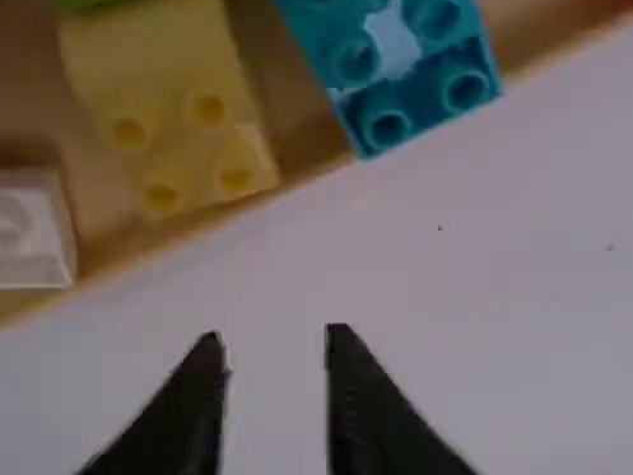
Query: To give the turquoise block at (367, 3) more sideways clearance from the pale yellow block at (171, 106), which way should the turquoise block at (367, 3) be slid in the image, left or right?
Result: right
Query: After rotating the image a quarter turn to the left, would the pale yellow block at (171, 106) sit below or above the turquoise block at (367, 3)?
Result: below
